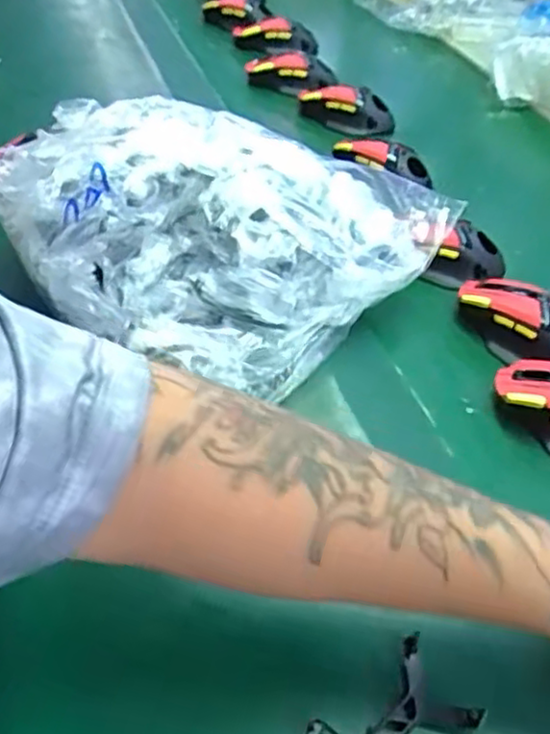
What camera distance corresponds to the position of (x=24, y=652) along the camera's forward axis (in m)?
0.37

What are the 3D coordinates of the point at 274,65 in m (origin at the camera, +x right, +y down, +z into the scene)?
(-0.001, -0.368, 0.832)

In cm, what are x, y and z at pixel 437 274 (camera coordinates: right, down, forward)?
(14.0, -8.0, 58.9)

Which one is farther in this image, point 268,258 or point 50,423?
point 268,258

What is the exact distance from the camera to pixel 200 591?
391mm

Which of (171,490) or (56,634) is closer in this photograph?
(171,490)

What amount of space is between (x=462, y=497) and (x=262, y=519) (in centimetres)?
9.2

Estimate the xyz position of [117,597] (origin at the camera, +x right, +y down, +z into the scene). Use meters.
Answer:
(-0.087, 0.127, 0.387)

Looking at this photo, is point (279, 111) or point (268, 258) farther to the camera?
point (279, 111)

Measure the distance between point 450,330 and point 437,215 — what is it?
0.10 metres

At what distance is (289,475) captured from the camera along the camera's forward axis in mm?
289

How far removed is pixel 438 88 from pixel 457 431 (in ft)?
2.44

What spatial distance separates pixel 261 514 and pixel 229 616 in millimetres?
125

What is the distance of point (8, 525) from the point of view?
0.27 m

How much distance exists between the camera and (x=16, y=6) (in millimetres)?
1248

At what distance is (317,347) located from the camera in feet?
1.65

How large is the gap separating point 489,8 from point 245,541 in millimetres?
963

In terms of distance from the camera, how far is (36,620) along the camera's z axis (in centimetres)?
37.7

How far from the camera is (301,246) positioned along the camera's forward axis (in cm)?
50.4

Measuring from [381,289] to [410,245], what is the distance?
2.19 inches

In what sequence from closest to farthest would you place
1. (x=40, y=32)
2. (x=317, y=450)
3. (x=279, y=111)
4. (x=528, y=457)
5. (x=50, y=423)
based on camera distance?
(x=50, y=423)
(x=317, y=450)
(x=528, y=457)
(x=279, y=111)
(x=40, y=32)

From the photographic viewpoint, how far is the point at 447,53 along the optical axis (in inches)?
38.59

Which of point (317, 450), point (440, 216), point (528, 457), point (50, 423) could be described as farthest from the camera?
point (440, 216)
